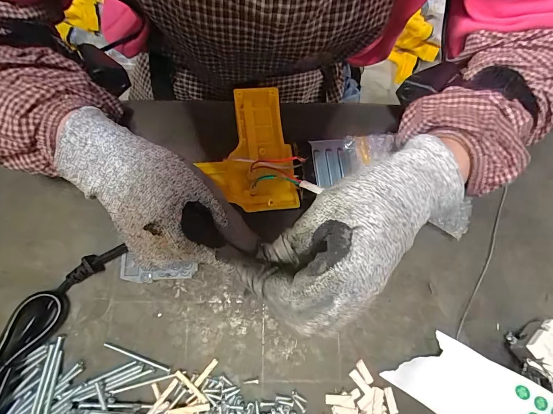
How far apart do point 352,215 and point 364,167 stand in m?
0.113

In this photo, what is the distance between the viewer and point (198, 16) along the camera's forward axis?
0.271 meters

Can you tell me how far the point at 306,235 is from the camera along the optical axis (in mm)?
204

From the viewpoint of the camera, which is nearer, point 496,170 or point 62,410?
point 496,170

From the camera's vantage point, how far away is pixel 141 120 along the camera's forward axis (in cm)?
31.5

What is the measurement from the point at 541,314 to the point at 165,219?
13.26 inches

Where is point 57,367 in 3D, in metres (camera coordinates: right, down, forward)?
(-0.185, 0.135, 0.265)

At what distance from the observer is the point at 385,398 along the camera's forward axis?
0.269 metres

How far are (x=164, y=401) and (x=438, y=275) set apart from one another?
0.877ft

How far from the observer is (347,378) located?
275 mm

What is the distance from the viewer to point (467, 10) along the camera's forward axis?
29.6cm

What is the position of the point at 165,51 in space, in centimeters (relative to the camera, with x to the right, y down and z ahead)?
(-14.6, -20.5, 41.4)

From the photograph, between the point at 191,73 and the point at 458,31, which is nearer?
the point at 458,31

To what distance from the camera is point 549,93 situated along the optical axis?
254mm

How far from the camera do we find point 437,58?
1.142 m

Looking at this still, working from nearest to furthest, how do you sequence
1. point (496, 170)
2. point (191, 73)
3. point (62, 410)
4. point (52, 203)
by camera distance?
point (496, 170) < point (62, 410) < point (52, 203) < point (191, 73)

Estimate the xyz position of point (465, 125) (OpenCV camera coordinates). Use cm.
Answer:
(12.9, -5.6, 21.5)

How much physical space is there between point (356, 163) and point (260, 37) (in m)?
0.146

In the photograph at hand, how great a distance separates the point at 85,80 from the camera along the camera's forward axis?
256 millimetres

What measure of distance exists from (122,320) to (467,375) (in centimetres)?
29.9

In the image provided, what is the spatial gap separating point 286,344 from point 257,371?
0.111 feet

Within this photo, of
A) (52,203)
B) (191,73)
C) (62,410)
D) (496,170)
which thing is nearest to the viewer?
(496,170)
